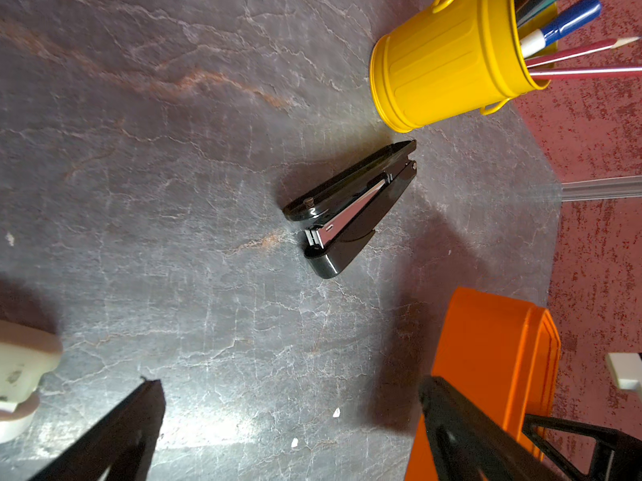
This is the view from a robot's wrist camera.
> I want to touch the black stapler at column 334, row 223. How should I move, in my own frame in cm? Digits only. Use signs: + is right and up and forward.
+3.3, +0.2, +13.4
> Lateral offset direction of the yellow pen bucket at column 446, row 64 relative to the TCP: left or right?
right
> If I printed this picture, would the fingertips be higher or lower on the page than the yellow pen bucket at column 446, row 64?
lower
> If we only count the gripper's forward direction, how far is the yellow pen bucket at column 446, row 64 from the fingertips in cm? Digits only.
18.3
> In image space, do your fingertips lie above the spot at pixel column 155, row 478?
yes
